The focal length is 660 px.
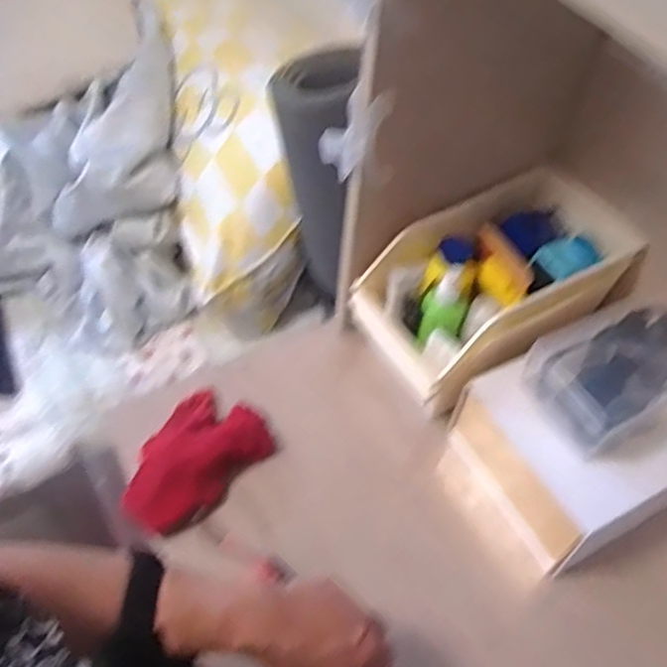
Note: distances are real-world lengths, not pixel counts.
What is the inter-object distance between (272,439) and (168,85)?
2.373ft

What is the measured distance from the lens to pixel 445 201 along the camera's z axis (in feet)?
2.41

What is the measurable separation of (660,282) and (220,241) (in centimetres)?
63.7

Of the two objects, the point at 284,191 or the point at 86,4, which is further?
the point at 86,4

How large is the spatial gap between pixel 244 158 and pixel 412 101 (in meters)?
0.47

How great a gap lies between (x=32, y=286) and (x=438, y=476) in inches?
33.54

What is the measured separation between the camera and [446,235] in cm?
73.4

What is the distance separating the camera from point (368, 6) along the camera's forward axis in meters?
0.50

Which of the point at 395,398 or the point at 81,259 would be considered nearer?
the point at 395,398

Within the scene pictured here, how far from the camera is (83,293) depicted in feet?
3.88

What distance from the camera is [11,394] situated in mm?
1110

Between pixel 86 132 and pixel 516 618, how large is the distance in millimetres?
1007

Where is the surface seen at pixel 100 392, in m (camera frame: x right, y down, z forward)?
(-0.385, 0.098, 1.097)

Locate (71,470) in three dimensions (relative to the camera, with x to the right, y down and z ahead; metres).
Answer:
(-0.417, 0.219, 1.056)

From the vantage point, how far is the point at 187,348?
3.809 ft

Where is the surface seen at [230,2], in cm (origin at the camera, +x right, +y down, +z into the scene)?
(-18.4, -59.3, 118.6)

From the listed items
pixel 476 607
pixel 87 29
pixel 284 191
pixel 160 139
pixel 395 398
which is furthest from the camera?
pixel 87 29

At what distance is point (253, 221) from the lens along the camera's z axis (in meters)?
1.03

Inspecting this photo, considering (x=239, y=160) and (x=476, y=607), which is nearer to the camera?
(x=476, y=607)

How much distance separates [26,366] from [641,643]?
99.0 cm

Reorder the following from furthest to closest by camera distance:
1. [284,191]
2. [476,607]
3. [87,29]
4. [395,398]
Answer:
1. [87,29]
2. [284,191]
3. [395,398]
4. [476,607]

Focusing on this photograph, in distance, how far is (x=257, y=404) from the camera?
76.9cm

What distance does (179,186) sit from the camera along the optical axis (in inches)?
44.94
